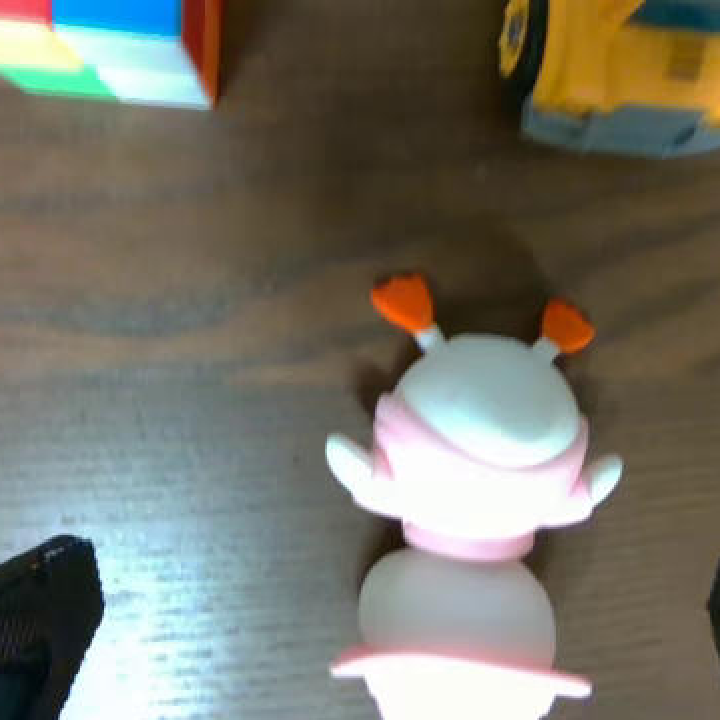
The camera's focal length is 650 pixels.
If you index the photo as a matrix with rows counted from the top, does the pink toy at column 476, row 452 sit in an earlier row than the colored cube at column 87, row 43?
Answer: no
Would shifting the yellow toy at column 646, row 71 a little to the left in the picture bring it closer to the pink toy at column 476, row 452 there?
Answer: yes
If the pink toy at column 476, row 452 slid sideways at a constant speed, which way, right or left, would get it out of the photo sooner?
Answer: right
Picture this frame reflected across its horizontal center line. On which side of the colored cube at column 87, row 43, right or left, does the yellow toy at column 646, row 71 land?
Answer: right
